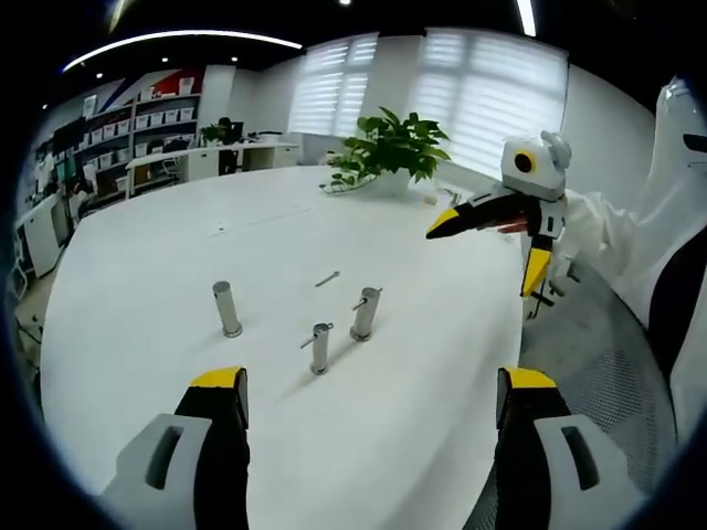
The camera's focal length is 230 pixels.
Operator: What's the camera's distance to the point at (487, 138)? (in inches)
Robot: 74.0 inches.
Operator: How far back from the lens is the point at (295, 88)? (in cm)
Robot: 310.0 centimeters.
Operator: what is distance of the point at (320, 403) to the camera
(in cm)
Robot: 18.9 centimeters.
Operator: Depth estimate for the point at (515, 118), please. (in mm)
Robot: 1632 millimeters.
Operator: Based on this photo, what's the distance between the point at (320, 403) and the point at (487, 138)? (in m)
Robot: 2.561 meters.
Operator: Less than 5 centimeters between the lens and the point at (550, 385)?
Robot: No.
